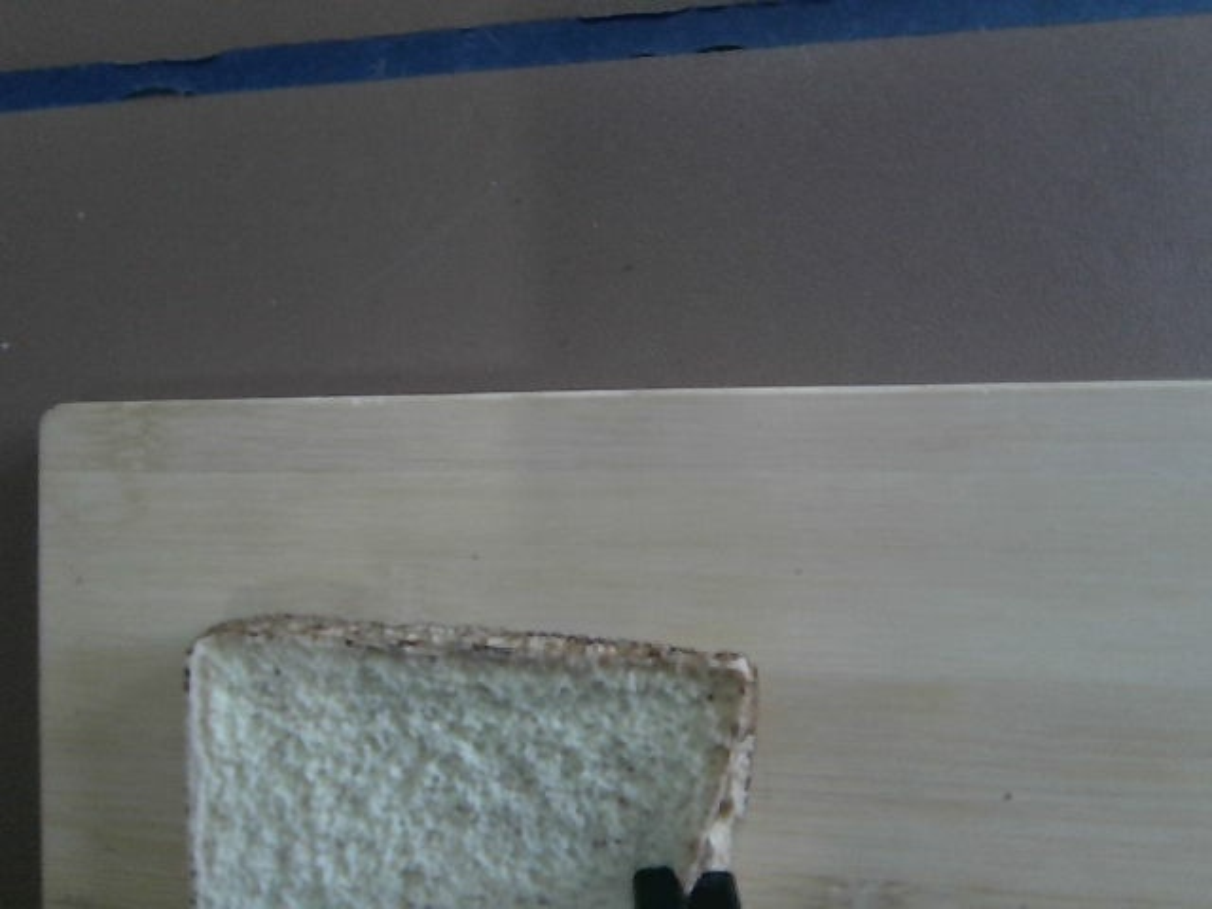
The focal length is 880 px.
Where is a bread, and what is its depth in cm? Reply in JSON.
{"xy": [381, 766], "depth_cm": 15.6}
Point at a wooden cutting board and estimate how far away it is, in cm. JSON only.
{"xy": [961, 576], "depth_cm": 16.6}
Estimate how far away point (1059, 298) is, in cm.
17.5
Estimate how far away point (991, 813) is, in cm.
16.4
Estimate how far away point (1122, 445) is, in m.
0.164
